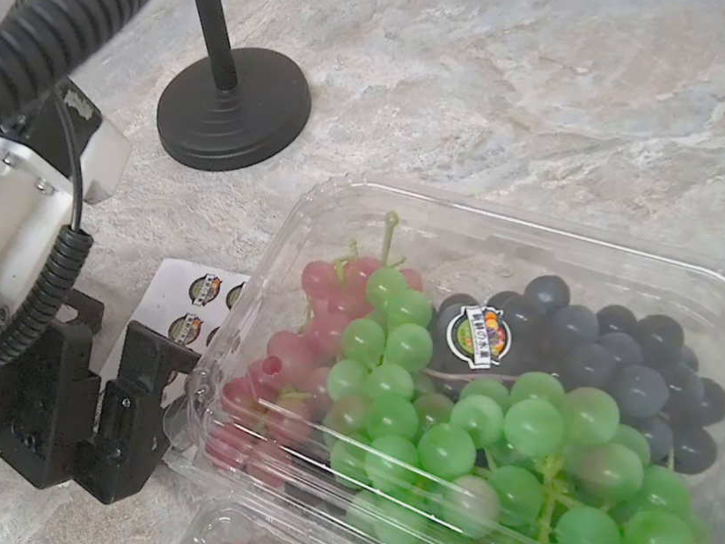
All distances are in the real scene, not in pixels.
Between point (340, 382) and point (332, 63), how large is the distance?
1.023 ft

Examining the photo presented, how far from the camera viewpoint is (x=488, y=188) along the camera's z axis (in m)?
0.393

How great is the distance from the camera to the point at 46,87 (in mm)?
90

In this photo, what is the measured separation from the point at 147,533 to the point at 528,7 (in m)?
0.448

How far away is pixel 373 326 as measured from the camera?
10.05 inches

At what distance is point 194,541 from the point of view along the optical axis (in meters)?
0.259

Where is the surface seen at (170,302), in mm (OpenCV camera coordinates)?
(-120, 18, 351)

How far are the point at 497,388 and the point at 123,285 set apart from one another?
0.804ft

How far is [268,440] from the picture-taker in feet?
0.790

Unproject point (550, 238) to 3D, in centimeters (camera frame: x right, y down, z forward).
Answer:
(10.5, -1.5, 36.5)

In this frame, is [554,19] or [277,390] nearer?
[277,390]

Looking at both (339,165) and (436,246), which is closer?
(436,246)

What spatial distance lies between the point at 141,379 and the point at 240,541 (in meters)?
0.090

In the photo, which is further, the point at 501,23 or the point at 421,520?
the point at 501,23

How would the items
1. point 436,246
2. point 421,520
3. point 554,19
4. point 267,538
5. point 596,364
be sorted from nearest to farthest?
point 421,520 → point 596,364 → point 267,538 → point 436,246 → point 554,19

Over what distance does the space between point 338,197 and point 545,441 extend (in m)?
0.225

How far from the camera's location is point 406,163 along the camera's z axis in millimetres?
412

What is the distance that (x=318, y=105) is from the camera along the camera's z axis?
0.454 meters

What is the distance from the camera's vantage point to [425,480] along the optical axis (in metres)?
0.203

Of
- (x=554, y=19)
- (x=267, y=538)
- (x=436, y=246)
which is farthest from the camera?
(x=554, y=19)

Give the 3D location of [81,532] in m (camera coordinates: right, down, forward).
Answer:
(-0.141, 0.121, 0.268)

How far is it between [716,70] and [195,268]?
36.2 centimetres

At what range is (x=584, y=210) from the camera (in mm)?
377
